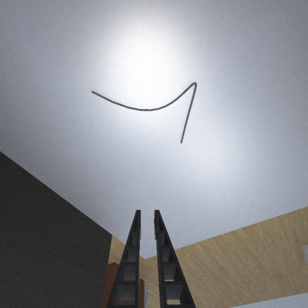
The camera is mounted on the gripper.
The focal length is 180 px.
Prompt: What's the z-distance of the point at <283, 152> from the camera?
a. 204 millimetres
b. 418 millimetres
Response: b. 418 millimetres

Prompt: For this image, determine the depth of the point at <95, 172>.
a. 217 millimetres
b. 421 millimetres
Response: b. 421 millimetres

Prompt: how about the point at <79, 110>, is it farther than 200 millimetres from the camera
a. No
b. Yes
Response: b. Yes

